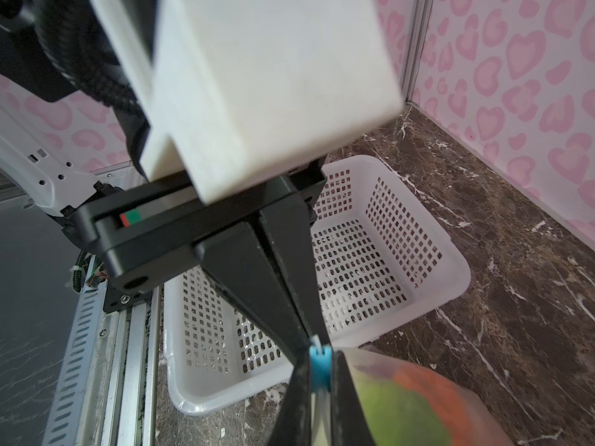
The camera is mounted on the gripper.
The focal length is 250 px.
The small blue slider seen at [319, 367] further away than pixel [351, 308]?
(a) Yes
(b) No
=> (b) No
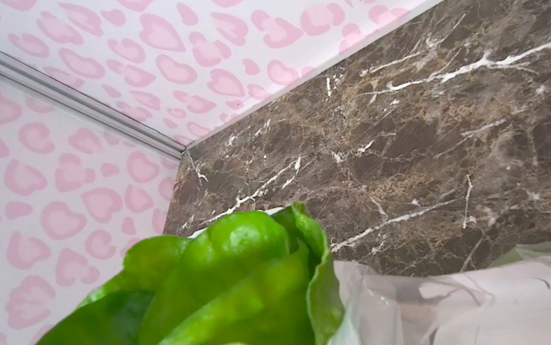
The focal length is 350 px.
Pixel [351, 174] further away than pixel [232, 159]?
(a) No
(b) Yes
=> (a) No
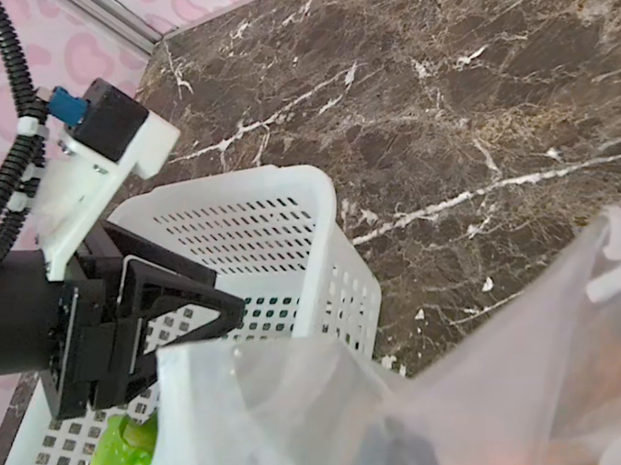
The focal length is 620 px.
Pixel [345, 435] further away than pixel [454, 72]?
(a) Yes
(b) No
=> (b) No
